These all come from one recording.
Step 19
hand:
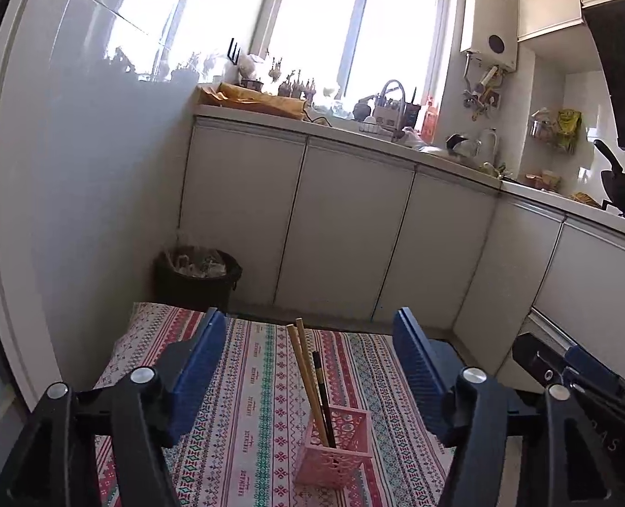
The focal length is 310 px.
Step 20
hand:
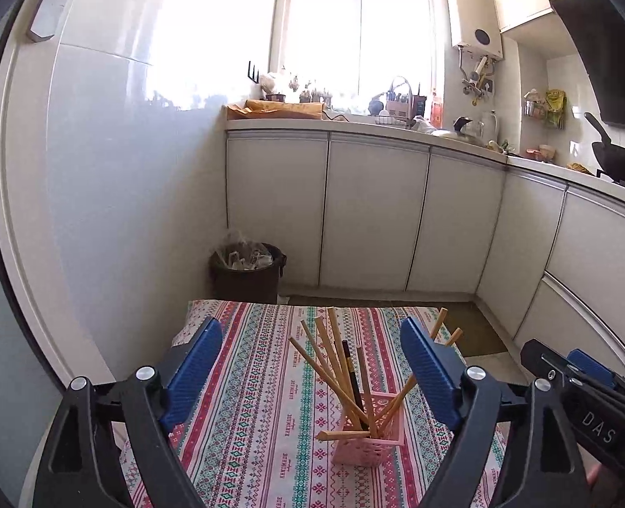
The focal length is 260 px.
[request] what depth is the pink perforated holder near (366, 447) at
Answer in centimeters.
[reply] Close to 24.1 centimeters.
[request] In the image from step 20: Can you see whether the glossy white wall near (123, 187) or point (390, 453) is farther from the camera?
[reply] That's the glossy white wall near (123, 187).
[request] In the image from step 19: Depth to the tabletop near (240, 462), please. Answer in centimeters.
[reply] It's about 34.4 centimeters away.
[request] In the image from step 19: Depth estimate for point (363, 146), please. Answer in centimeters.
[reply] Its depth is about 102.5 centimeters.
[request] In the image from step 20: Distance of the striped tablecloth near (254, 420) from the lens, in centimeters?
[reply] 33.8 centimeters, roughly.
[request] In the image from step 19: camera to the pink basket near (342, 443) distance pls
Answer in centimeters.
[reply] 36.3 centimeters.
